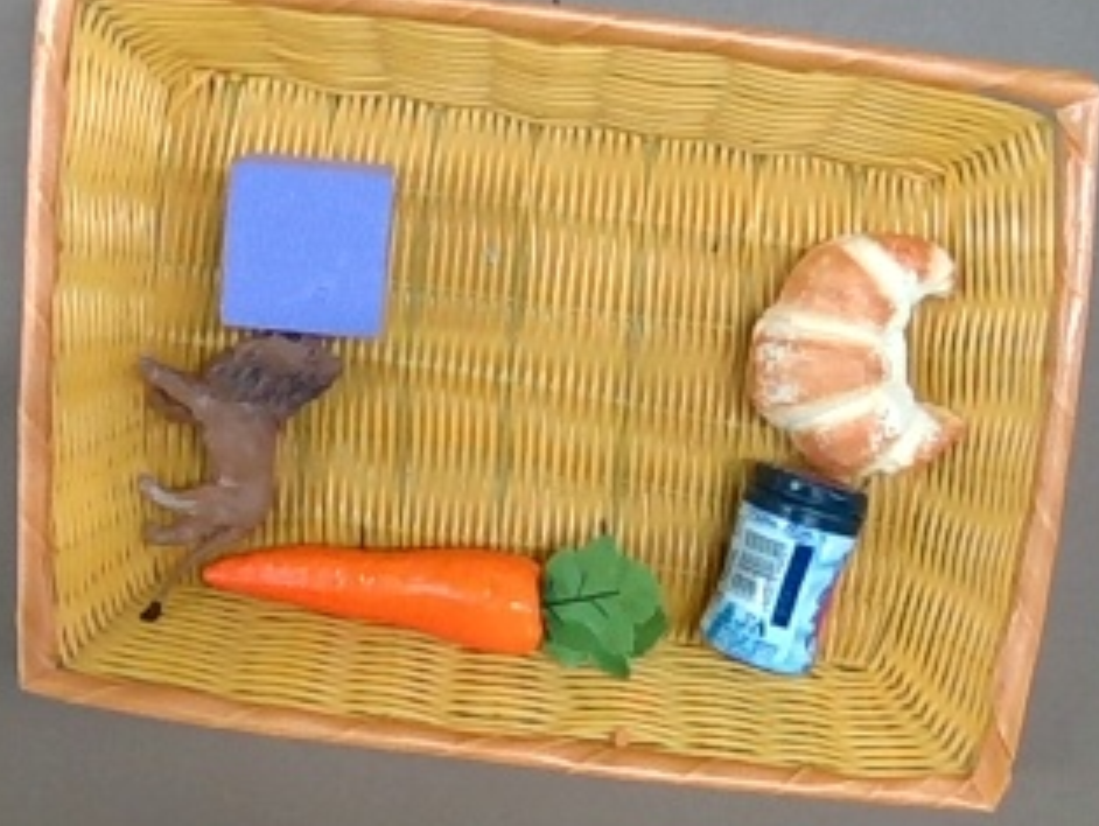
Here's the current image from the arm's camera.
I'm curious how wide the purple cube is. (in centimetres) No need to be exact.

Approximately 6 centimeters.

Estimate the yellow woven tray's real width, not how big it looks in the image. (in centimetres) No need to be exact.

Approximately 39 centimeters.

